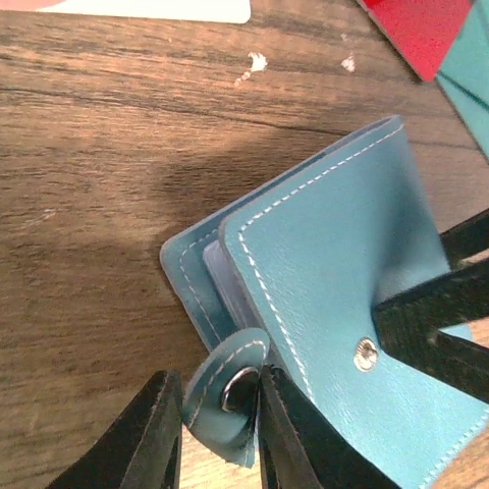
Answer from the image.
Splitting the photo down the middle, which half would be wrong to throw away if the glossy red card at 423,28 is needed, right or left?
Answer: Right
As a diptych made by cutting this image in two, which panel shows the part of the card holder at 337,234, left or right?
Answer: Right
